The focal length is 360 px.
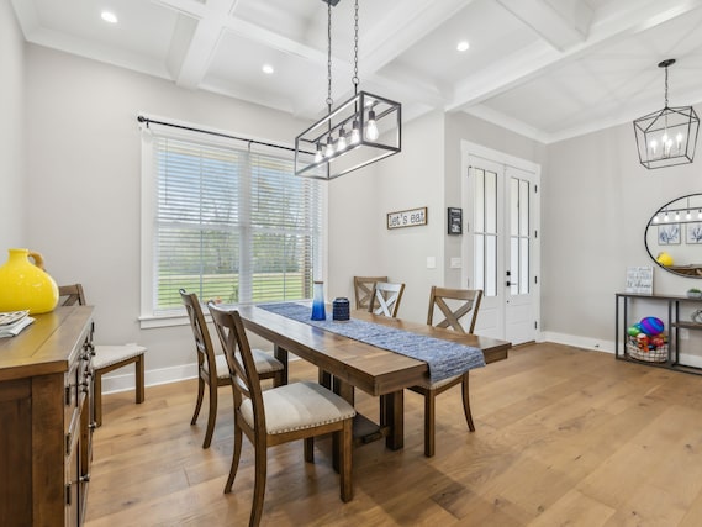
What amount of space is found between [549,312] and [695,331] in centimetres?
155

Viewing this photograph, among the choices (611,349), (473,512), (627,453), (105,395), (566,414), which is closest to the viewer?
(473,512)

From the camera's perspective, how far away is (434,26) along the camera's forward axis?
2.49 m

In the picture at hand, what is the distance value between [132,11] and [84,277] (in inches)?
82.3

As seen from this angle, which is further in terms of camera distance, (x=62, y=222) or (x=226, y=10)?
(x=62, y=222)

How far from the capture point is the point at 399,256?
4.36 meters

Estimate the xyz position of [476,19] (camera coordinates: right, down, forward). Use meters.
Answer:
(0.96, -1.86, 2.66)

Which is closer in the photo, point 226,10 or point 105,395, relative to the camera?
point 226,10

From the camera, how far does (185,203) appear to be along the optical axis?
3.49m

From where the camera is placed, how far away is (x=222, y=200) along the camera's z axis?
12.1 ft

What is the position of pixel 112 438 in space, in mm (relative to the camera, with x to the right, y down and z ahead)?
(-1539, 1138, 2385)

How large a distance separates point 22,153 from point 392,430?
3319 millimetres

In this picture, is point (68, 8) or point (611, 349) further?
point (611, 349)

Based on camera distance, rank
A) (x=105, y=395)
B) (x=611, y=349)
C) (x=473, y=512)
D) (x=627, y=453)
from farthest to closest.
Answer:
1. (x=611, y=349)
2. (x=105, y=395)
3. (x=627, y=453)
4. (x=473, y=512)

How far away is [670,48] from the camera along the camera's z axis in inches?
114

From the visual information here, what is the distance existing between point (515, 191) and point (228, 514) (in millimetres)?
4505

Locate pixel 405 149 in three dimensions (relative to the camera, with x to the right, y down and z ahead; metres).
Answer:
(0.68, -1.39, 4.34)

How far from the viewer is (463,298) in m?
2.51

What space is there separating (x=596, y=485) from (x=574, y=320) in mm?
3354

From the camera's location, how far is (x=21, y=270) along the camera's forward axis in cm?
169

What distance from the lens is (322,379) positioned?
2408mm

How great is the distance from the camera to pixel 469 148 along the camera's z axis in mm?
4035

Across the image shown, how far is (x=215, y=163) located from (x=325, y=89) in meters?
1.33
